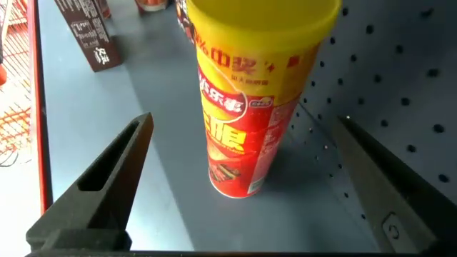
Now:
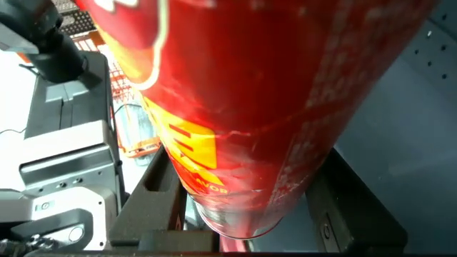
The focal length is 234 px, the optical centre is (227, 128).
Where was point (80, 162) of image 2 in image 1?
out of view
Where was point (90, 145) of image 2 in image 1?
out of view
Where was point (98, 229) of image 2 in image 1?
out of view
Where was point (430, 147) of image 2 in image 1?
[282, 205]
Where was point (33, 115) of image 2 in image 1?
out of view
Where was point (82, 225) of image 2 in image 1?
out of view
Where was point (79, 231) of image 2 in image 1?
out of view
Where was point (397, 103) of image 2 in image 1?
hidden
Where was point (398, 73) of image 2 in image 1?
hidden
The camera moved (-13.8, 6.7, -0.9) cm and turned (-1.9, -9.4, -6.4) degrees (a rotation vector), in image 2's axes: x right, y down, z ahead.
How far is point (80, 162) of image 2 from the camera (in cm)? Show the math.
Match in image 1: out of view, so can't triangulate
Estimated depth ≈ 39.8 cm
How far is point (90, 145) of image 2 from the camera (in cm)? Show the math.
Match in image 1: out of view, so can't triangulate
Estimated depth ≈ 39.8 cm
